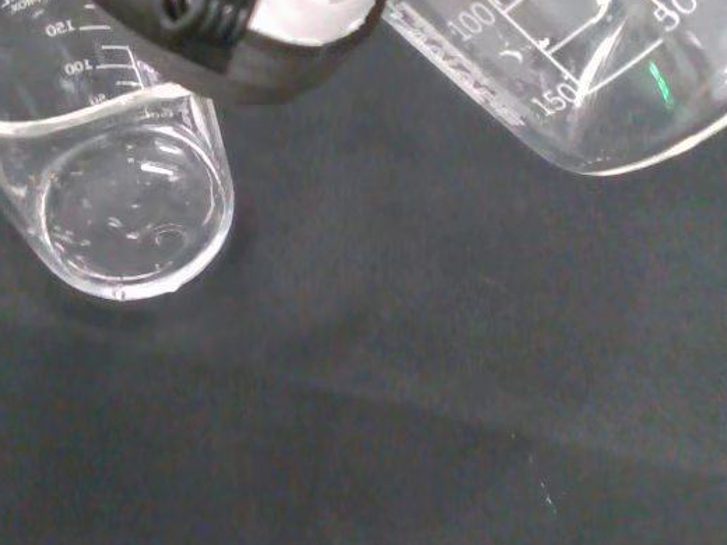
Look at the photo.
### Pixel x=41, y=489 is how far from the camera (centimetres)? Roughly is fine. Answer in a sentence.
From the viewpoint of this photo, pixel x=41, y=489 is 24 cm away.

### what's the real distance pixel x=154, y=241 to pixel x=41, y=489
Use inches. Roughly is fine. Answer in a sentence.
The straight-line distance between pixel x=154, y=241 and pixel x=41, y=489 is 3 in.

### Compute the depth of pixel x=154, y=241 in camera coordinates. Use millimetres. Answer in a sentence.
Relative to the camera, pixel x=154, y=241 sits at a depth of 264 mm.

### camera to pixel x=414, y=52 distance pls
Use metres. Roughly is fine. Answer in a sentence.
The distance between the lens and pixel x=414, y=52 is 0.31 m.

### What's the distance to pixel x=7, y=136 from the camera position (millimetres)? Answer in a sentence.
The range from the camera to pixel x=7, y=136 is 188 mm.

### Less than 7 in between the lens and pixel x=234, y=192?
no

